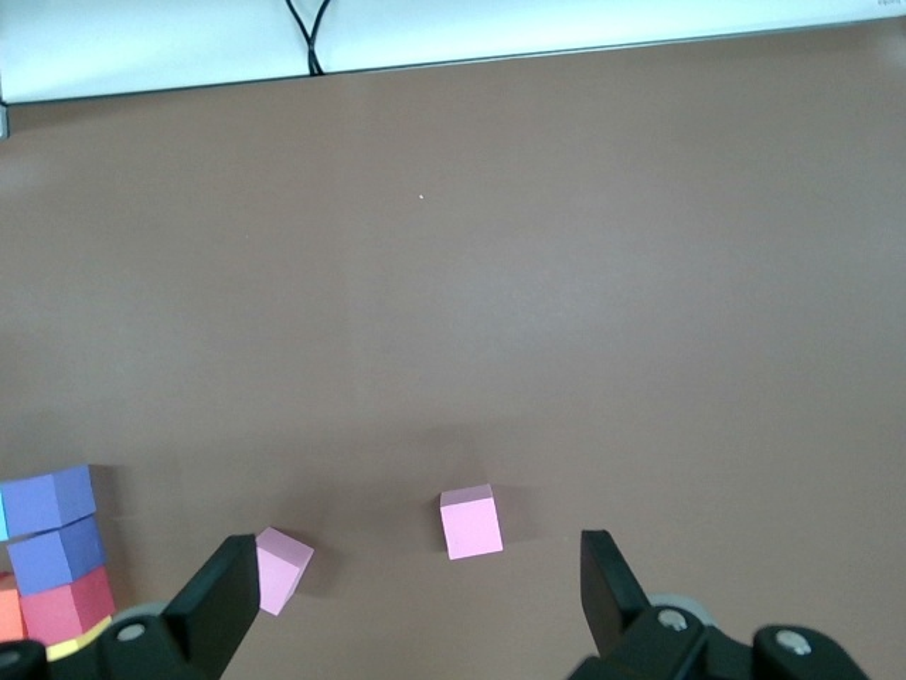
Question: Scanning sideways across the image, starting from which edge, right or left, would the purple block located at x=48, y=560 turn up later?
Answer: Right

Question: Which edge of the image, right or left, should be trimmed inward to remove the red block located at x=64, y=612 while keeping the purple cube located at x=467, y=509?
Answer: Left

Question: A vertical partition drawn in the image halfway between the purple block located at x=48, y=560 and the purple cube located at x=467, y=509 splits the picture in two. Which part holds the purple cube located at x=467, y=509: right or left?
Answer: Right

